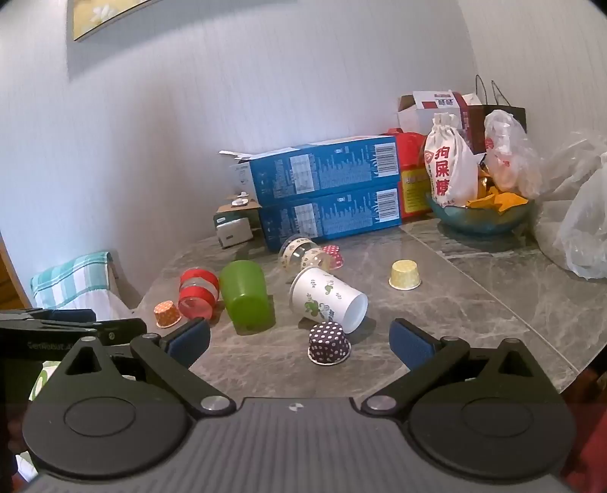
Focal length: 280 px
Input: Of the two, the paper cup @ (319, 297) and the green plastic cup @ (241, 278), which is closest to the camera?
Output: paper cup
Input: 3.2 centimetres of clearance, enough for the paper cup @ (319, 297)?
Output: Nope.
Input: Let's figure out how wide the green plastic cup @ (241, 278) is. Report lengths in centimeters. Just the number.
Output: 6.3
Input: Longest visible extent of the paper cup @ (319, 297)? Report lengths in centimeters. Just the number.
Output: 9.8
